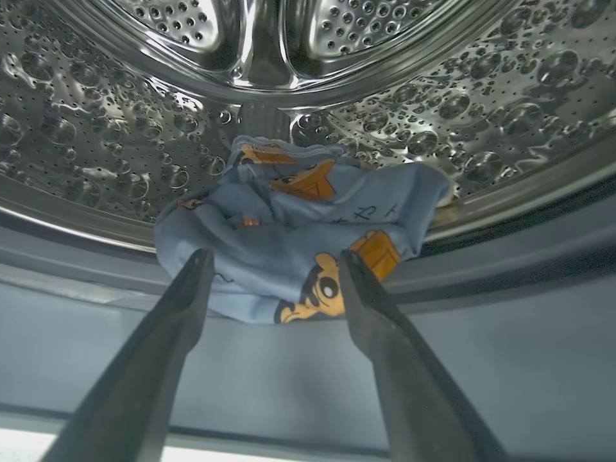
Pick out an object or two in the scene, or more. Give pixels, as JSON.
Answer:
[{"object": "grey gasket", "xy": [520, 360]}, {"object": "drum", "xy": [71, 129]}, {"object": "blue printed garment", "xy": [295, 219]}]

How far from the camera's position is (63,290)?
15.2cm

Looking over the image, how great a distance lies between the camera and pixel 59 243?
0.15m

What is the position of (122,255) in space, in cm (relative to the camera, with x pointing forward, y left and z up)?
(16.4, 10.1, -1.3)

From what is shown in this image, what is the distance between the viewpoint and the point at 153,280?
167mm

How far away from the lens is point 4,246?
0.14 m

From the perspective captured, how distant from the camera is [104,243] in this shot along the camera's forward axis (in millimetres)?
162

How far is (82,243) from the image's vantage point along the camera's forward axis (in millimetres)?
159

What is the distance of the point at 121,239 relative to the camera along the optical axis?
6.54 inches

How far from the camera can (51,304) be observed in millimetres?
149
